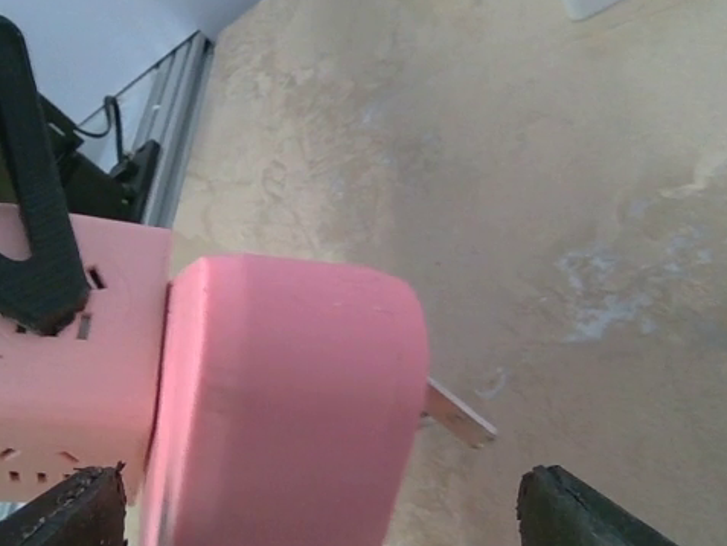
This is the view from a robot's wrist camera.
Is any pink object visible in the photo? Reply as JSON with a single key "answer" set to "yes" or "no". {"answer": "yes"}
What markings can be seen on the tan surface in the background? It has a mottled look with irregular whitish patches and smudges.
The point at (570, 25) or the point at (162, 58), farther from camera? the point at (162, 58)
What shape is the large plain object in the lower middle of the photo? It is a block-like shape with rounded edges and corners.
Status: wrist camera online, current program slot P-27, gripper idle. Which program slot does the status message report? Program slot P-27
